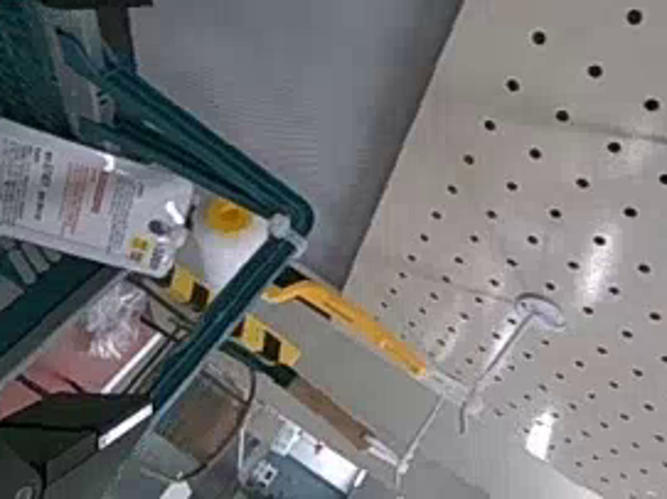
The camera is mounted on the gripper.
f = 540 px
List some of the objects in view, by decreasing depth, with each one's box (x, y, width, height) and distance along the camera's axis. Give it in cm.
clear plastic bag: [84, 283, 64, 76]; 229.2 cm
metal pegboard hook: [458, 293, 108, 142]; 36.8 cm
yellow handled tool: [263, 268, 165, 111]; 32.6 cm

